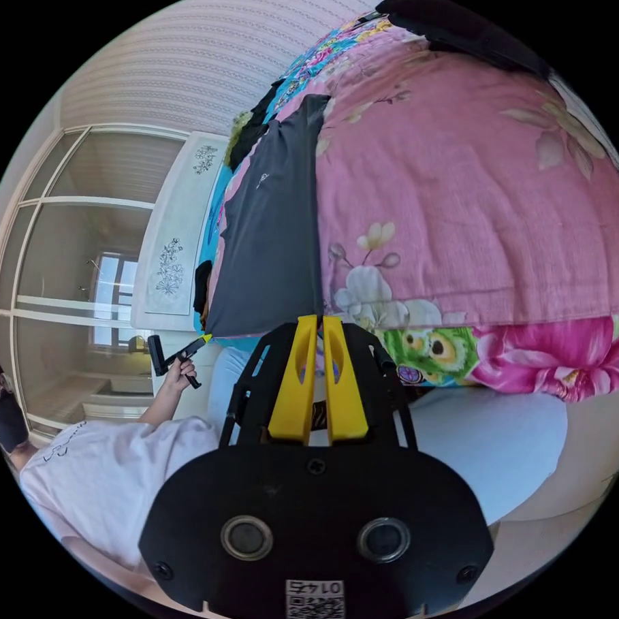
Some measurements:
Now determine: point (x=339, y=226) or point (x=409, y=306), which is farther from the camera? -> My answer is point (x=339, y=226).
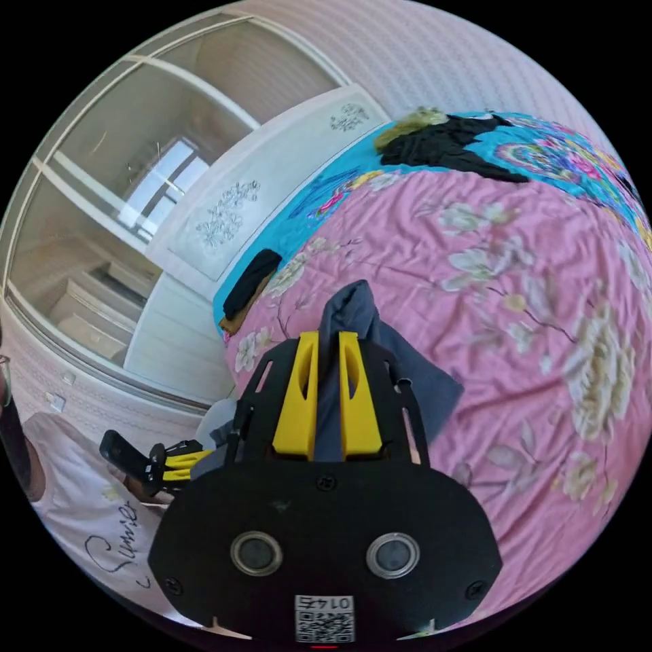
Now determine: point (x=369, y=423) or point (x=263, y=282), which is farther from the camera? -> My answer is point (x=263, y=282).
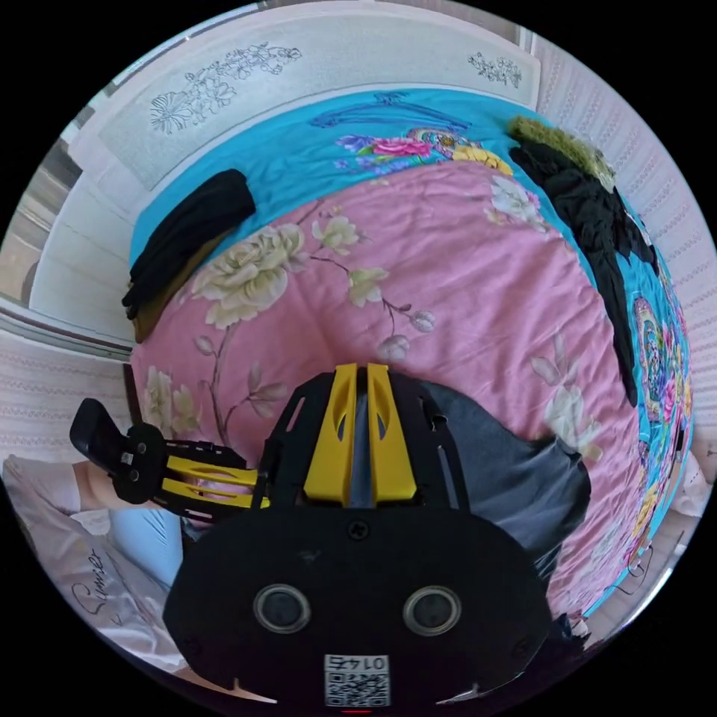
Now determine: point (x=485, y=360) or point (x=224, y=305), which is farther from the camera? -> My answer is point (x=224, y=305).
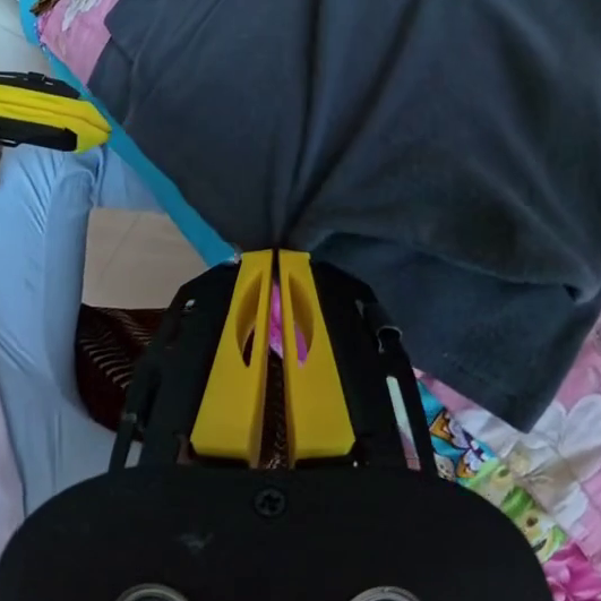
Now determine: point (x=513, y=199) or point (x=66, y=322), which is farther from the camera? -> My answer is point (x=66, y=322).
